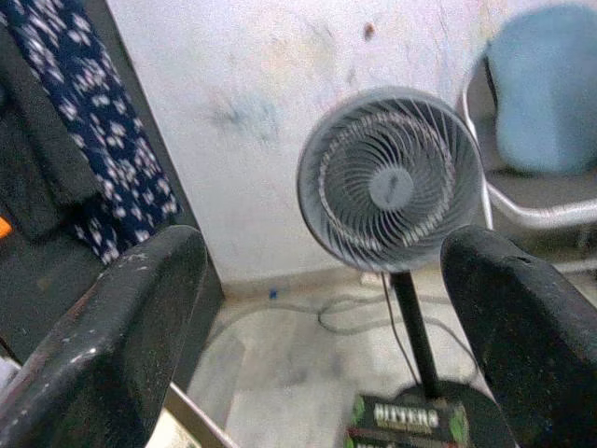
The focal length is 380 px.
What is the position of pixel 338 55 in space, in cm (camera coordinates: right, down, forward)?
(11.2, -49.7, 111.6)

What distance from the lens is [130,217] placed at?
84.1cm

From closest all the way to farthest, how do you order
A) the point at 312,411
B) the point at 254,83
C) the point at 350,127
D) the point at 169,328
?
the point at 169,328 < the point at 350,127 < the point at 312,411 < the point at 254,83

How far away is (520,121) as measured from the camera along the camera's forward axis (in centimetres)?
101.2

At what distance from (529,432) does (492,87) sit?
117.9cm

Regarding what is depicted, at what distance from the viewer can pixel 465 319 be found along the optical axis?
0.089m

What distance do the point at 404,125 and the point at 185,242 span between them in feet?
1.584

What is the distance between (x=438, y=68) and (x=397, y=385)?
901 mm

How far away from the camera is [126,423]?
0.206 ft

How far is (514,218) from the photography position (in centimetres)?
90.2

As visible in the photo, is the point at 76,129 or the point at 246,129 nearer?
the point at 76,129

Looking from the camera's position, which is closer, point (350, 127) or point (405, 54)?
point (350, 127)

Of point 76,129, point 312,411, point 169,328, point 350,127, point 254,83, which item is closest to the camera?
point 169,328

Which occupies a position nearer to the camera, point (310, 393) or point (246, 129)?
point (310, 393)

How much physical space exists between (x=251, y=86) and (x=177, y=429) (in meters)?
1.063

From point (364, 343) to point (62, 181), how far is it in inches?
34.72

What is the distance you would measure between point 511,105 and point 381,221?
732 mm

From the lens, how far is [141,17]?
1.106m

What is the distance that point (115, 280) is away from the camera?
6.7 centimetres

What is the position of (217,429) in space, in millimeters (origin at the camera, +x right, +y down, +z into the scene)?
(-69, 173, 317)

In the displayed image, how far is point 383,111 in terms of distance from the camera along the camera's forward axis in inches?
20.12

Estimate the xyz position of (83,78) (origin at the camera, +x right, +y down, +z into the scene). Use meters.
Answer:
(-0.494, -0.331, 0.861)

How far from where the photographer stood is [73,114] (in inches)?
30.00
